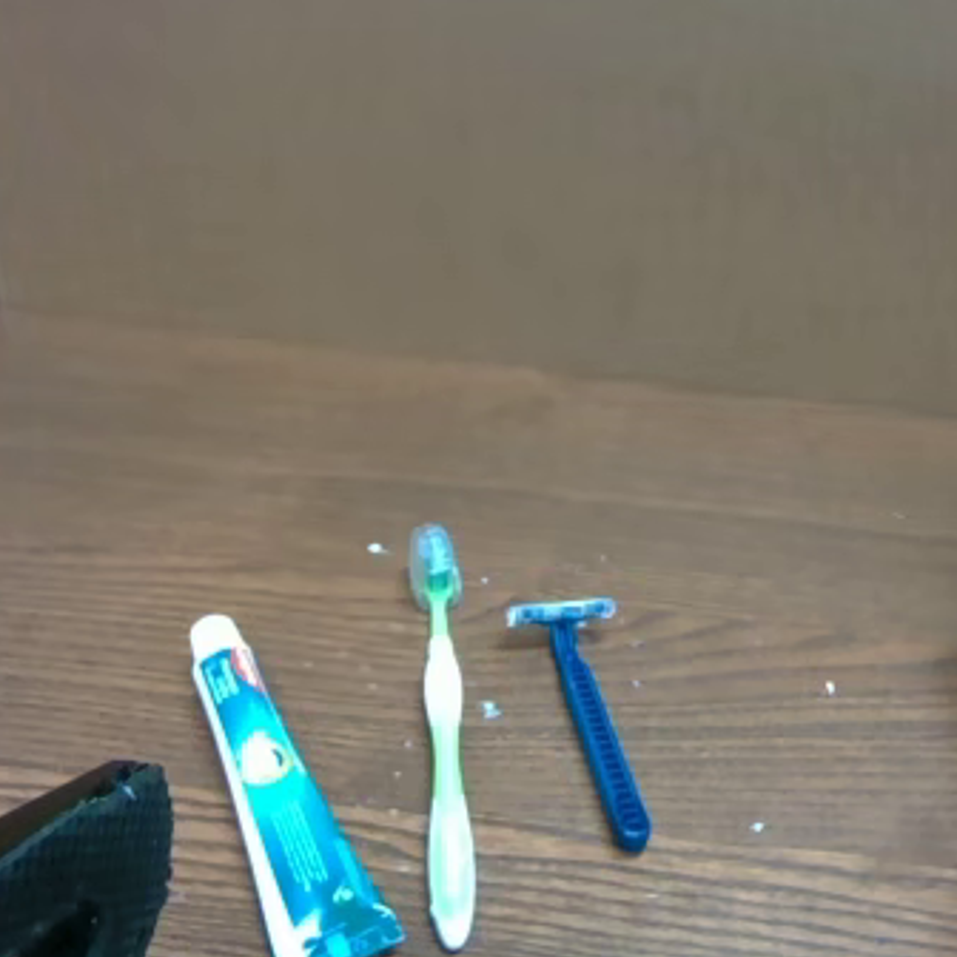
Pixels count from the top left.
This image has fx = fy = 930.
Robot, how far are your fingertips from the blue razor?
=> 27.7 centimetres
